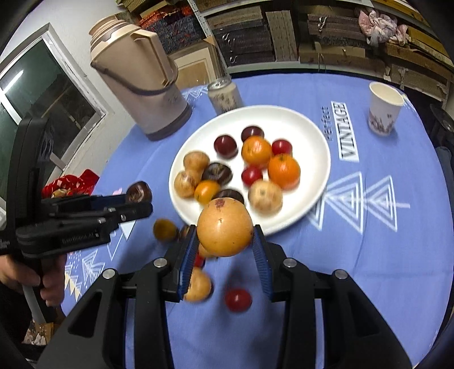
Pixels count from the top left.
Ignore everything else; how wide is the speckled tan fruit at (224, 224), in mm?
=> ~37 mm
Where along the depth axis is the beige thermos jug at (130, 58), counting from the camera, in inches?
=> ~10.1 in
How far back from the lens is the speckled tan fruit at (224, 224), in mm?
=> ~107 mm
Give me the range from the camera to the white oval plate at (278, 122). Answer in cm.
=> ~29.4 cm
